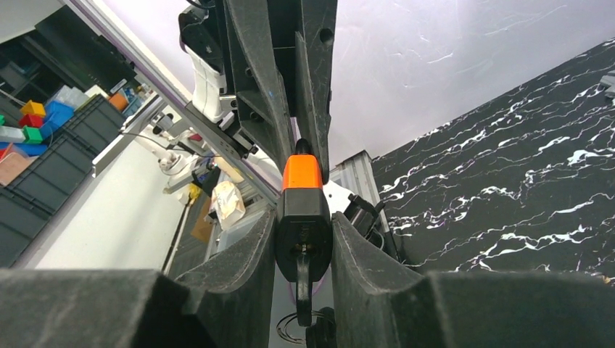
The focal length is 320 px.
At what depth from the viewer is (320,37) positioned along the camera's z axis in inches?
6.86

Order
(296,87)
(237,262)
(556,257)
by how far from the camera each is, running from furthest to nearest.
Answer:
1. (556,257)
2. (296,87)
3. (237,262)

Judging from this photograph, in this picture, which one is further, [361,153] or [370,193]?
[361,153]

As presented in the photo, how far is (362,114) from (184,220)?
2.611 metres

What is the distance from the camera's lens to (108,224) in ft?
7.518

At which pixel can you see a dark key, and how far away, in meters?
(303, 278), 0.118 meters

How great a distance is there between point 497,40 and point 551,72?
142 millimetres

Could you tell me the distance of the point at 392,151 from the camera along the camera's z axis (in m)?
0.825

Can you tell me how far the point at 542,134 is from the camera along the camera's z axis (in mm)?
608

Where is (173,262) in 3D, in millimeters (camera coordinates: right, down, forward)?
(-1101, 702, 2564)

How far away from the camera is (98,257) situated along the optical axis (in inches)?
83.49

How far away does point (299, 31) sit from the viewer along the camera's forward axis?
177 millimetres

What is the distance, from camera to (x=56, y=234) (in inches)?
76.67

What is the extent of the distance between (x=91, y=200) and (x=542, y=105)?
2.632 metres

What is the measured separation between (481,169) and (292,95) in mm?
576

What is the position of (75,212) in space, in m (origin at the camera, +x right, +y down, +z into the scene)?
(-1.583, 0.237, 2.113)

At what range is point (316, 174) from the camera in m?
0.143

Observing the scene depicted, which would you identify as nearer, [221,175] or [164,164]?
[221,175]
